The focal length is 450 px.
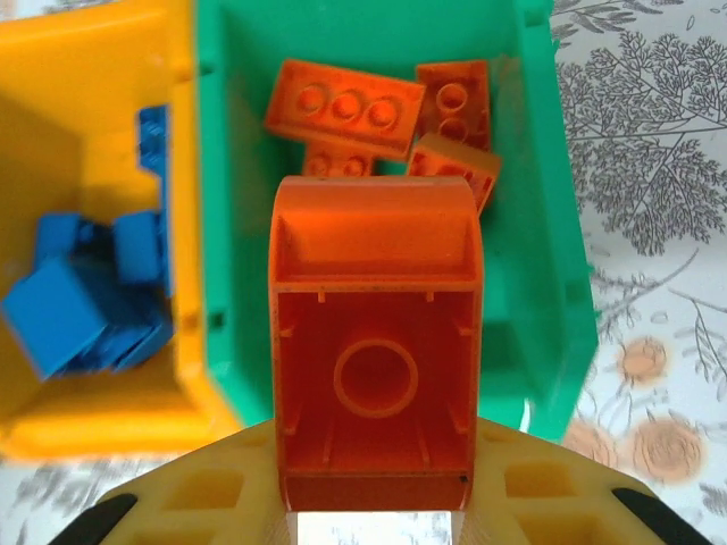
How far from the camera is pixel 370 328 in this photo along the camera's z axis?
74 millimetres

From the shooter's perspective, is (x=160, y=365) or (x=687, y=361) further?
(x=160, y=365)

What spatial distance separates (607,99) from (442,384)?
197mm

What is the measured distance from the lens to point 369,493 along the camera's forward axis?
74 mm

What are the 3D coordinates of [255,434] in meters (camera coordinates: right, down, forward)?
(-0.021, 0.031, 0.083)

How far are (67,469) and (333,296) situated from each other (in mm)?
242

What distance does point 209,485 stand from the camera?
7.1 cm

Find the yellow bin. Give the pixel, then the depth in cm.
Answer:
(102, 425), 18.1 cm

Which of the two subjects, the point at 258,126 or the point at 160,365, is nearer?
the point at 258,126

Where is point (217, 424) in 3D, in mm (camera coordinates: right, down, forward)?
(-57, 58, 167)

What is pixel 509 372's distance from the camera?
18.4 cm

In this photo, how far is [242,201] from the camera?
159 mm

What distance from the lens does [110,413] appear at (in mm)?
183

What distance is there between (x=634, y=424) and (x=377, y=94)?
7.19 inches

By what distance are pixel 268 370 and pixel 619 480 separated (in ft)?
0.408

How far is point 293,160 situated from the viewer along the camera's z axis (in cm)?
21.4

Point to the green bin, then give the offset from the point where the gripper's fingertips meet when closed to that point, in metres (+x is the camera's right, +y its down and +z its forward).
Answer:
(562, 284), offset (0.057, -0.032, 0.038)

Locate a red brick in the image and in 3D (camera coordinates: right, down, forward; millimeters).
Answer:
[375,341], at (1, 11, 72)

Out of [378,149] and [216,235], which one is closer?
[216,235]

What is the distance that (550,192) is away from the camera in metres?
0.135
